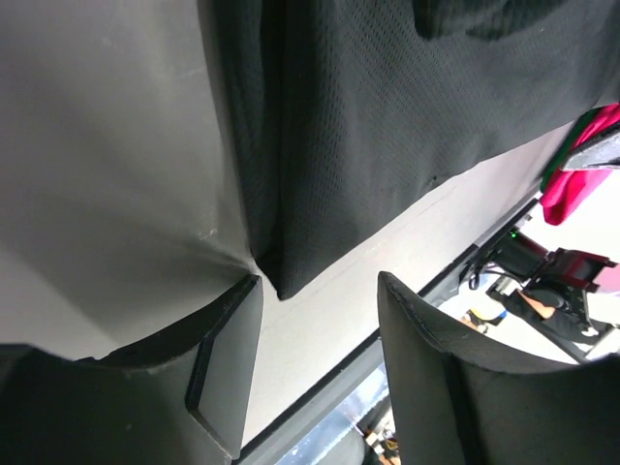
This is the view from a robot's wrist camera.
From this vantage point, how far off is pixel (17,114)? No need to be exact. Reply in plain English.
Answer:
Looks like 63mm.
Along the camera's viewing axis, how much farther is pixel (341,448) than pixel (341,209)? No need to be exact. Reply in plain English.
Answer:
Just about 927mm.
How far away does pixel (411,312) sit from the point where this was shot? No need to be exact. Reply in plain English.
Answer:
It's 101mm away.
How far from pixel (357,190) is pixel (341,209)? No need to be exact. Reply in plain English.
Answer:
Estimated: 8mm.
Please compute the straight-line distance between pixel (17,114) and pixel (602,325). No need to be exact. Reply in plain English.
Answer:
Estimated: 613mm.
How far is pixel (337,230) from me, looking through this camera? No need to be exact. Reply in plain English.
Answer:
132mm.
